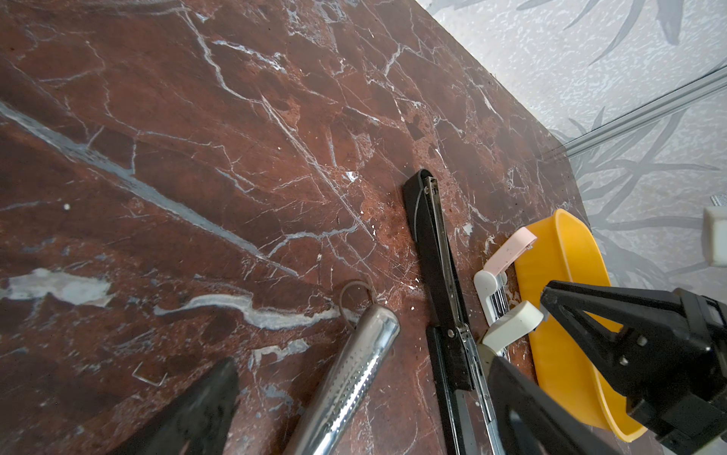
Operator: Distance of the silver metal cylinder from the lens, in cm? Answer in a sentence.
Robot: I'd say 13.6 cm.
